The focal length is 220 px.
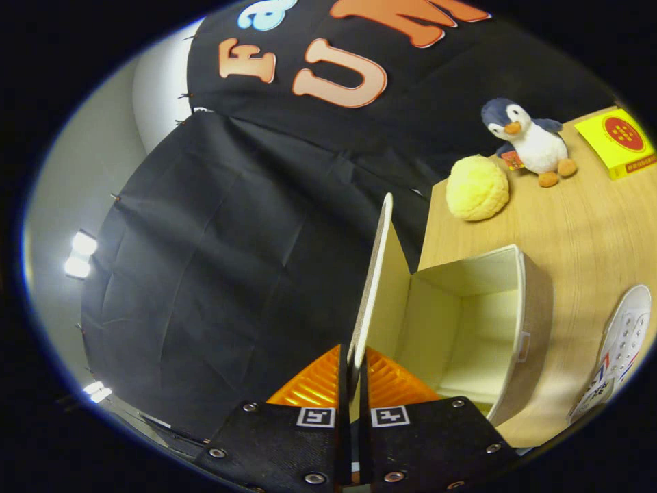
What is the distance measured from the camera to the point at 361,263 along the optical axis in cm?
93.4

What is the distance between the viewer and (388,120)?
690mm

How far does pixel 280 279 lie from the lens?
2.682 feet

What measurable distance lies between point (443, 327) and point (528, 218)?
0.319 m

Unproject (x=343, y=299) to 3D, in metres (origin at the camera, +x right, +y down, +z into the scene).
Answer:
(0.056, 0.241, 0.867)

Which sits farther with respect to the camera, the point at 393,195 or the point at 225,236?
the point at 393,195

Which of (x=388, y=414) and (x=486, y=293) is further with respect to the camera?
(x=486, y=293)

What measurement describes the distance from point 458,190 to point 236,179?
0.828m

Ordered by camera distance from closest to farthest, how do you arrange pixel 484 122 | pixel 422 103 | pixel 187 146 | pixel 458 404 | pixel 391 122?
1. pixel 458 404
2. pixel 484 122
3. pixel 422 103
4. pixel 391 122
5. pixel 187 146

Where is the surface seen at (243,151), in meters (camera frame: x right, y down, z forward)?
(-0.392, -0.492, 0.888)

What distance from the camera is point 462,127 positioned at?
552 millimetres

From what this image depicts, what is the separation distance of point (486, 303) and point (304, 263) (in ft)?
2.152

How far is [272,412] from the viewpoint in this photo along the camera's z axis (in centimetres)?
6.1

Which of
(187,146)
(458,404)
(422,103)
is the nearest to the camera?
(458,404)

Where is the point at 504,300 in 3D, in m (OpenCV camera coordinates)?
(0.315, 0.110, 0.305)

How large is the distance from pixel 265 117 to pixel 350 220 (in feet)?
2.346

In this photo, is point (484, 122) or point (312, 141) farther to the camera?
point (312, 141)

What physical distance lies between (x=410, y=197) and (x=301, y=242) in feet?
1.857

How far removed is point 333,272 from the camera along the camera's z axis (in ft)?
2.904

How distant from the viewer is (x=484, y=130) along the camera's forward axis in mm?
507

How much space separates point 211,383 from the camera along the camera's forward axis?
62.2 centimetres

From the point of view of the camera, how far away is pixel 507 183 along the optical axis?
367mm

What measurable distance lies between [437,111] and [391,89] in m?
0.169
